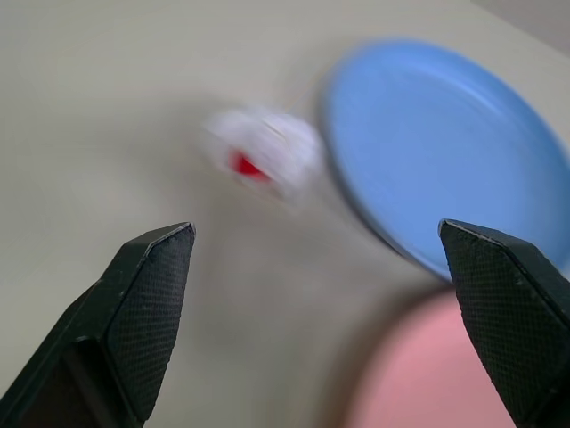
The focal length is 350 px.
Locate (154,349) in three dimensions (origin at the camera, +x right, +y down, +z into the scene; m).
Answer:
(-0.027, 0.028, 0.073)

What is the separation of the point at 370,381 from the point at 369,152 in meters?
0.14

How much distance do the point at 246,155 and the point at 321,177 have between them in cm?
6.0

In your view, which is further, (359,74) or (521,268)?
(359,74)

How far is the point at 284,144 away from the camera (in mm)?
179

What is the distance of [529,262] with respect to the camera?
0.224 ft

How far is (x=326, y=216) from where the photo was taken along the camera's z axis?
0.673 ft

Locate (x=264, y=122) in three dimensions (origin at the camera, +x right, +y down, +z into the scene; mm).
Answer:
(-9, -45, 176)

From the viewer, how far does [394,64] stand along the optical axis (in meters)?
0.26

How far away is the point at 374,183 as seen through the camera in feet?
0.71

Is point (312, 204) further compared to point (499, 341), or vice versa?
point (312, 204)

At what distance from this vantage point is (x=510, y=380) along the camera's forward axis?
0.227 ft

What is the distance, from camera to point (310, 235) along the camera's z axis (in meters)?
0.20

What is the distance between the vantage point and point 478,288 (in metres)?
0.08

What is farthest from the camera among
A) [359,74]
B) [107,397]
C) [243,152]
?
[359,74]

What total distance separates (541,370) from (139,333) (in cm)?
7.3

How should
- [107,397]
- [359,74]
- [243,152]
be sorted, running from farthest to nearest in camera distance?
[359,74] → [243,152] → [107,397]

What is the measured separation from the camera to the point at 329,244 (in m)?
0.20

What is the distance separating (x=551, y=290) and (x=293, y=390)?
0.405ft

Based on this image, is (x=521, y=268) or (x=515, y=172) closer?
(x=521, y=268)

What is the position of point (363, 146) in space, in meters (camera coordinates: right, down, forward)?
(0.053, -0.043, 0.228)
